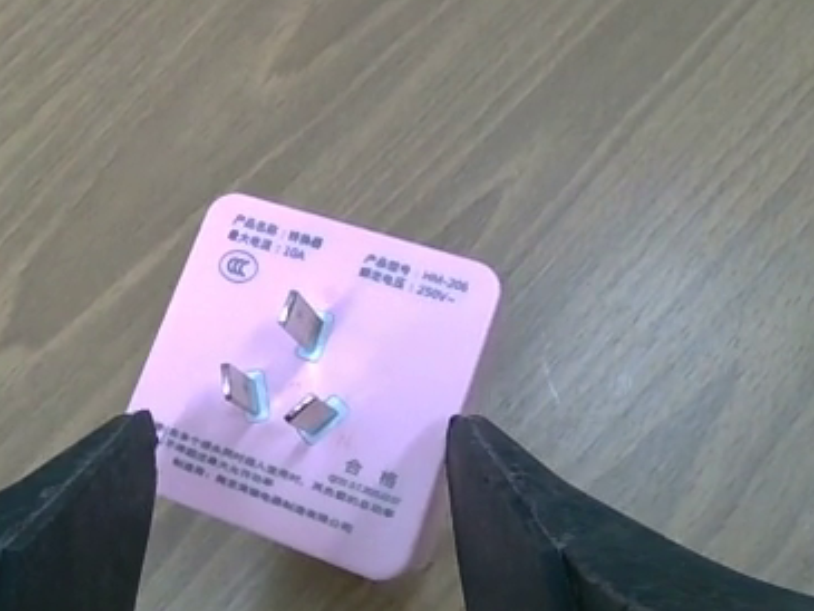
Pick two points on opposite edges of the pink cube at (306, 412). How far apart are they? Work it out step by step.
Actual size ≈ 5.9 cm
Opposite edges: (270, 541), (360, 228)
Size in the image = √((360 − 270)² + (541 − 228)²) = 326 px
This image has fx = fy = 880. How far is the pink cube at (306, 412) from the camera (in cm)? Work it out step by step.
Depth = focal length × actual size ÷ size in the image = 880 × 5.9 ÷ 326 = 15.9 cm
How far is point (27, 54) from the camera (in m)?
0.264
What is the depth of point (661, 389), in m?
0.206
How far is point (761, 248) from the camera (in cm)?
21.2
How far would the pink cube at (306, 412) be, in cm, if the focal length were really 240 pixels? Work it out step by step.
Depth = focal length × actual size ÷ size in the image = 240 × 5.9 ÷ 326 = 4.3 cm
